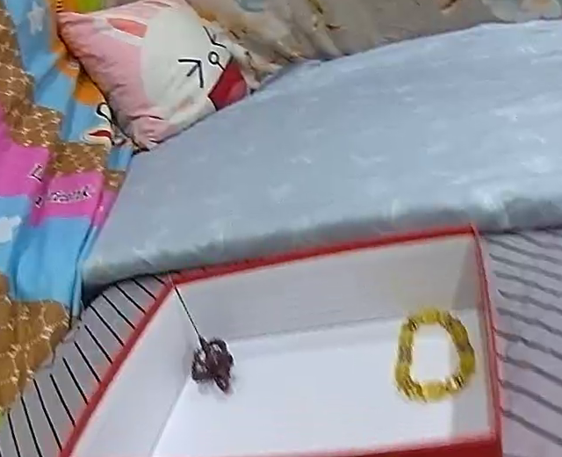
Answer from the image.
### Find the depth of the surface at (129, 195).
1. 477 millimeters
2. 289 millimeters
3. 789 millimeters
3

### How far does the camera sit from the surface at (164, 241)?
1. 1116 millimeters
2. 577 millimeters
2

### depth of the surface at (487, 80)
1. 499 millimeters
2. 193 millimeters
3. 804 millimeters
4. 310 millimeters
3

